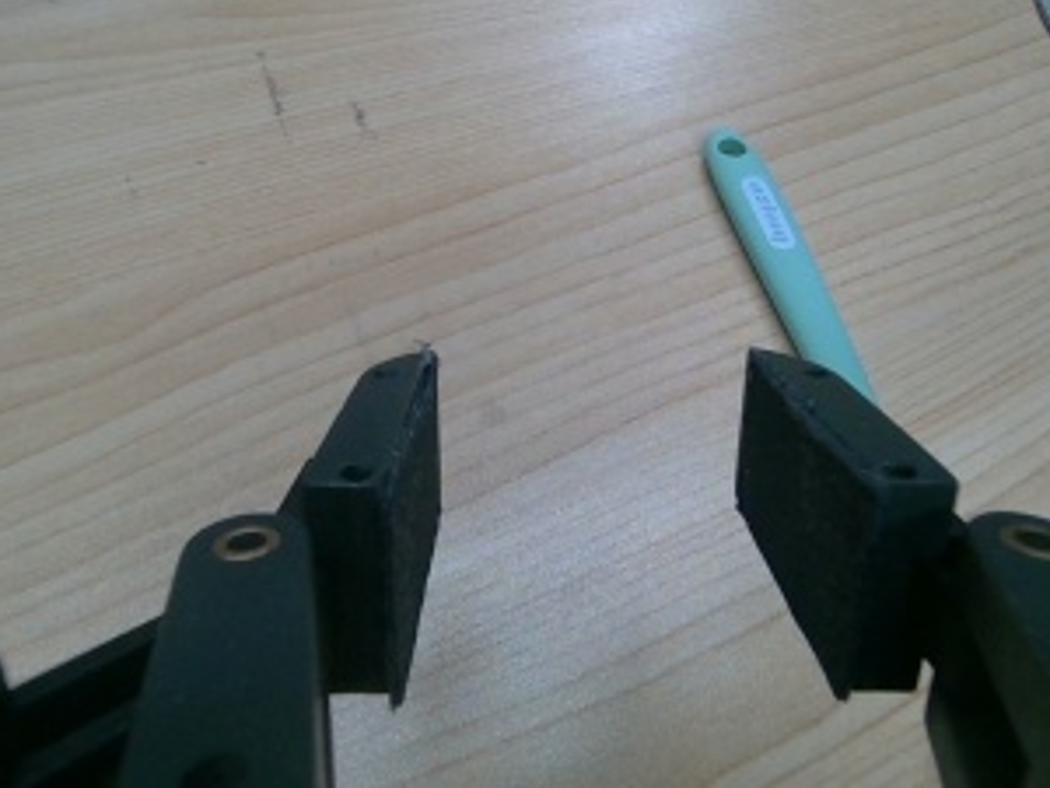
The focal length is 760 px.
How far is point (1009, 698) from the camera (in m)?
0.057
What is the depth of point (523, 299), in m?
0.184
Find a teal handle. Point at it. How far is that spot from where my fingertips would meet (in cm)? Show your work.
Where the fingertips would meet: at (577, 418), depth ≈ 11.4 cm
Teal handle: at (754, 204), depth ≈ 19.1 cm
Ahead = object depth − fingertip depth = 19.1 − 11.4 = 7.7 cm
Right of the fingertips ≈ 5.1 cm
Down from the fingertips ≈ -4.9 cm
Distance = √(ahead² + right² + down²) = √(7.7² + 5.1² + (-4.9)²) = 10.5 cm
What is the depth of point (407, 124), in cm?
21.4
